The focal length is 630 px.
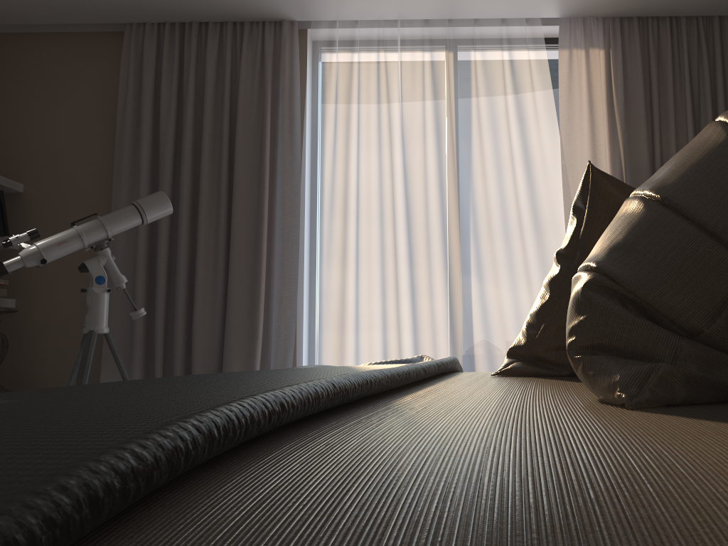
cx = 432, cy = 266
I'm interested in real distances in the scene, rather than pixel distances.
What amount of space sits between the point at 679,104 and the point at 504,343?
167cm

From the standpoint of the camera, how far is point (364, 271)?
3.39 metres

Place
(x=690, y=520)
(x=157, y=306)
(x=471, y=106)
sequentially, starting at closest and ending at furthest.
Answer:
(x=690, y=520), (x=157, y=306), (x=471, y=106)

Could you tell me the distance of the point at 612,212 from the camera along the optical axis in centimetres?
108

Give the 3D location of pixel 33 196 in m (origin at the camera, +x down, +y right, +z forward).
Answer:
(-0.40, -2.26, 3.54)

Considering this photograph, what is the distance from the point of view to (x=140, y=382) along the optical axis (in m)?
0.92

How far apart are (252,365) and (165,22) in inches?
79.7

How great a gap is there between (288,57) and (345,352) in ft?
5.51

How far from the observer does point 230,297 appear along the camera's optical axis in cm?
324

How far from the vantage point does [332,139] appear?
352 cm

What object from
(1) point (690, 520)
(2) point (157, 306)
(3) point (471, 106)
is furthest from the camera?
(3) point (471, 106)

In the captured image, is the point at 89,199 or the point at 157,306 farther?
the point at 89,199

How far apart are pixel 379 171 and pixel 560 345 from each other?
96.0 inches

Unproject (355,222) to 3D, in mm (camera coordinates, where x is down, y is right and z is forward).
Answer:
(-249, -429, 3488)

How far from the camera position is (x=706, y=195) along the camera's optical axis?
693 mm

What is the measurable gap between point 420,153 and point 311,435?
10.1 feet

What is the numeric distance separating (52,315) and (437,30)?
2673 millimetres

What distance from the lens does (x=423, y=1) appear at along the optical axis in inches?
132

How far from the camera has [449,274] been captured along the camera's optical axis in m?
3.39

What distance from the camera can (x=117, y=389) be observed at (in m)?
0.74

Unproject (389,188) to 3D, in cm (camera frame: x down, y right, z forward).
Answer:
(-43, -23, 343)

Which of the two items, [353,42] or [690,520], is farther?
[353,42]

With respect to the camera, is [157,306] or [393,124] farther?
[393,124]
